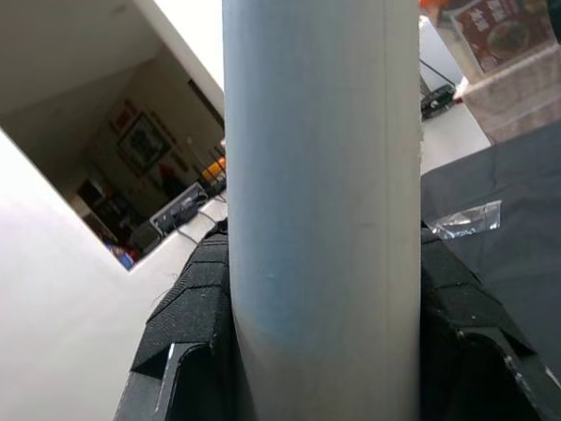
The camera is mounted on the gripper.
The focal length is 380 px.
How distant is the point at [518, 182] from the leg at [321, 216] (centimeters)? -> 66.9cm
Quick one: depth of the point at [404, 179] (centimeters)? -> 6.1cm
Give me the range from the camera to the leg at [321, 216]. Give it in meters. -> 0.057m
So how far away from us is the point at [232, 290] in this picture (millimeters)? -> 65mm
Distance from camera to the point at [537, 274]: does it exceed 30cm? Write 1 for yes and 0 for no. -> 1
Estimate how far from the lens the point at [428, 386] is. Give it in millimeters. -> 67mm
